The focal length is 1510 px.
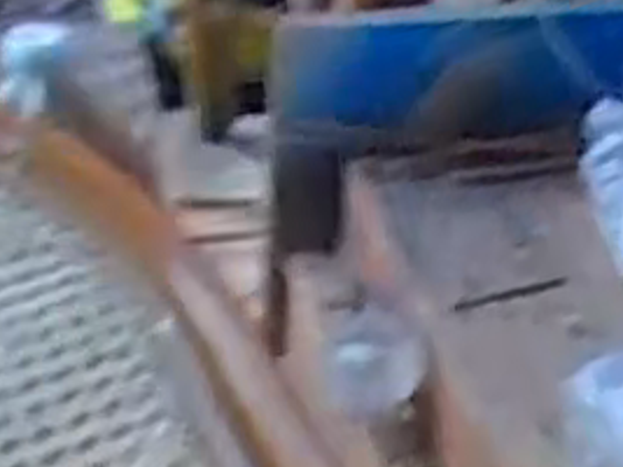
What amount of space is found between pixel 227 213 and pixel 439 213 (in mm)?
592

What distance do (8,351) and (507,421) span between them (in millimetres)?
235

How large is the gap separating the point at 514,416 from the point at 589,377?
60 mm

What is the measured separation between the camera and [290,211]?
0.918 metres

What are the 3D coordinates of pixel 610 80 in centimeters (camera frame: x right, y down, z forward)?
(18.2, -9.3, 90.6)

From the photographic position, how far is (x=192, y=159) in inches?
60.51

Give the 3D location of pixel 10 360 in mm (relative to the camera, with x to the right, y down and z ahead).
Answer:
(-116, 49, 602)

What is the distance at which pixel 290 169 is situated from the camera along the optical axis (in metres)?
0.888

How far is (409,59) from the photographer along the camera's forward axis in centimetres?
88.2

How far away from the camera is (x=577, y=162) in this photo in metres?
0.875

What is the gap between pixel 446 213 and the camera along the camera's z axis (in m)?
0.851

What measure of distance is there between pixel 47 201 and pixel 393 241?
0.741 ft

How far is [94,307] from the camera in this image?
0.618m

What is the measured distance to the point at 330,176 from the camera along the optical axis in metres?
0.901

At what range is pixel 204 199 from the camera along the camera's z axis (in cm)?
141.7

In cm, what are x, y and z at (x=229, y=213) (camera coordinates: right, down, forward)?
(-7.5, -1.9, 142.1)
